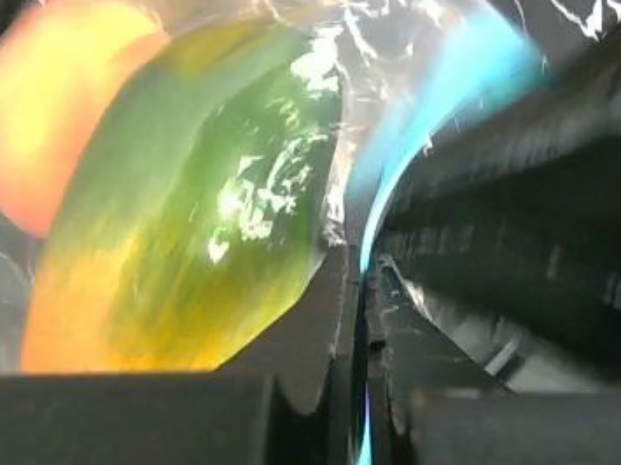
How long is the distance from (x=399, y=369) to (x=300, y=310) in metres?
0.026

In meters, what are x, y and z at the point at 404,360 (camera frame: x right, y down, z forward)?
(0.012, 0.016, 0.087)

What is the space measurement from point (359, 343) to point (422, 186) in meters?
0.051

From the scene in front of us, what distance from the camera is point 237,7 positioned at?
0.285 meters

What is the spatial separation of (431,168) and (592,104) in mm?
38

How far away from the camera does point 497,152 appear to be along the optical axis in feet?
0.421

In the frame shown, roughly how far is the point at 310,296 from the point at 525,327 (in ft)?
0.187

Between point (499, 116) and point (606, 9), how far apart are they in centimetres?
31.3

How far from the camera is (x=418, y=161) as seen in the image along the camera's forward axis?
14.7 centimetres

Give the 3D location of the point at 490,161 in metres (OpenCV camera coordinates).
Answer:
(0.035, -0.014, 0.130)

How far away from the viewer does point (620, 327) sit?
13.2cm

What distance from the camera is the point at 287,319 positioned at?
103 mm

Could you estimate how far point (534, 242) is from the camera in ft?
0.440

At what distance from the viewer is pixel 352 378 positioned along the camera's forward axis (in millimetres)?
88

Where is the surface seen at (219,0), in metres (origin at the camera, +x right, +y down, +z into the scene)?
(-0.038, -0.096, 0.281)

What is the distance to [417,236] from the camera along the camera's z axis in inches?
5.81

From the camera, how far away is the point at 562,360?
0.466ft
